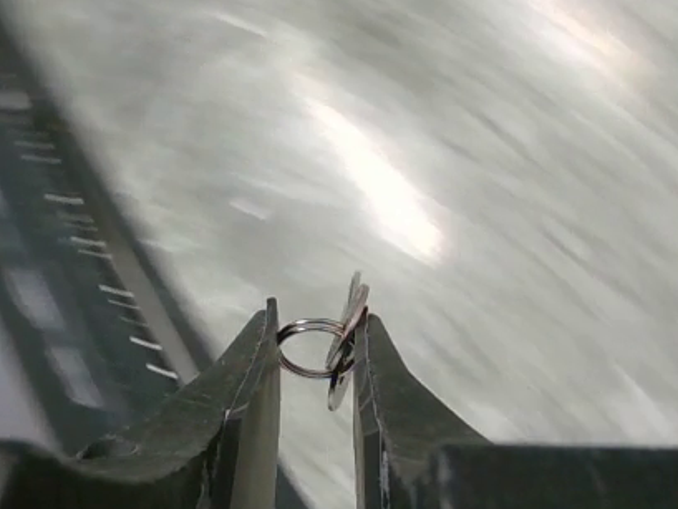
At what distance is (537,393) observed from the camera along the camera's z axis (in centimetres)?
29.5

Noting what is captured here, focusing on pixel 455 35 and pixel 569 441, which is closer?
pixel 569 441

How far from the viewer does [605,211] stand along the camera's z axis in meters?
0.282

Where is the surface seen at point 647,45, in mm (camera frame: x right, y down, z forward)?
(131, -89, 274)

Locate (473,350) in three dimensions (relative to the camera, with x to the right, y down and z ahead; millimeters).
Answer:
(64, 46, 310)

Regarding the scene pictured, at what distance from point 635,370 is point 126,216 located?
0.311 meters

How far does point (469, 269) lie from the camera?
31.1cm

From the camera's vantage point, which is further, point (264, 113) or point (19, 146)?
point (19, 146)

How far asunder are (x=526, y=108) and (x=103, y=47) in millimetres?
290

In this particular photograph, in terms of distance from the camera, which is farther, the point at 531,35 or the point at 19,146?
the point at 19,146

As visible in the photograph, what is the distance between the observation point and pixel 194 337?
0.395 m

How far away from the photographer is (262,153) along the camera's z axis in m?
0.370

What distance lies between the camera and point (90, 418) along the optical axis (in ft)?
1.407

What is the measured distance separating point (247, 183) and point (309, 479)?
0.553 feet

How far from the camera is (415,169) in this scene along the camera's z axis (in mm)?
325

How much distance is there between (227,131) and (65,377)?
8.07 inches

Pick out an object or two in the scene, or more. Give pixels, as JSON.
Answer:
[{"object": "small key", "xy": [348, 310]}, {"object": "ring", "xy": [309, 327]}]

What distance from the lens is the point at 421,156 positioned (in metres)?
0.323
